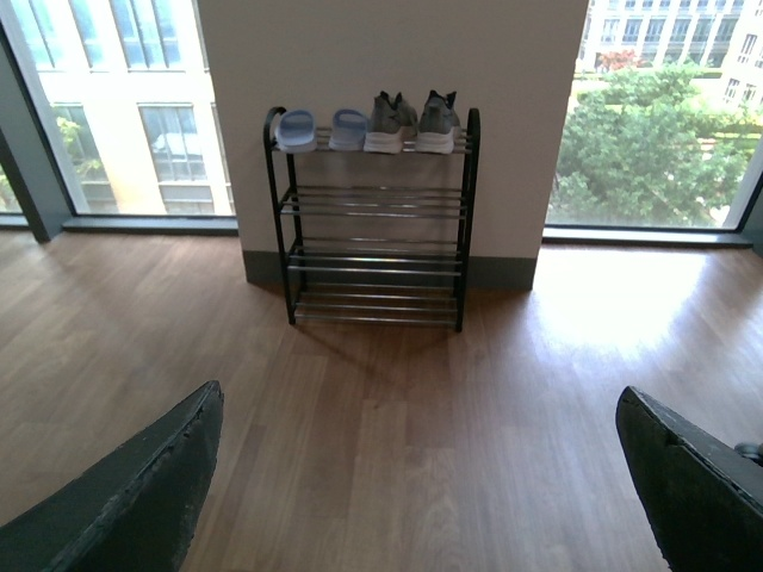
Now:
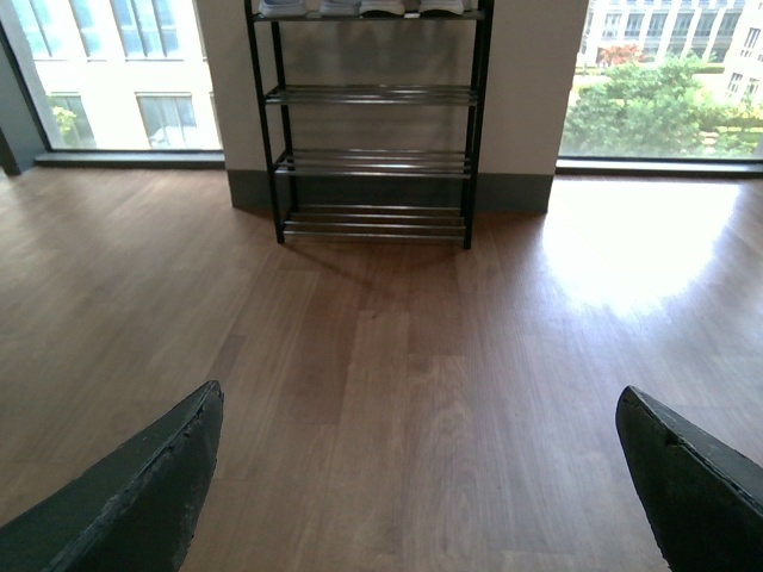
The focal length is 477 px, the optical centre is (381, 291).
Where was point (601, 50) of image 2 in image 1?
[599, 55]
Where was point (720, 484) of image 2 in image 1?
on the gripper
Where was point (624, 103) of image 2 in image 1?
[621, 110]
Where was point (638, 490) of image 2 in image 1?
on the gripper
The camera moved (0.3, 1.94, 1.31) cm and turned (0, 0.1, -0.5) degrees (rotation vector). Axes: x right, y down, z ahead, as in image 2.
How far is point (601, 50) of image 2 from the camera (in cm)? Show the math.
Match in image 1: (599, 55)
Lens distortion: small
Without the rotation = (599, 55) rotated by (0, -0.1, 0.5) degrees = (600, 57)
Parallax in y = 57 - 50 = 7 px, too small to triangulate
Depth ≈ 141.6 cm
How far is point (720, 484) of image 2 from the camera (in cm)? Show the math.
Match in image 1: it moves with the camera, so can't triangulate
Depth ≈ 7.2 cm
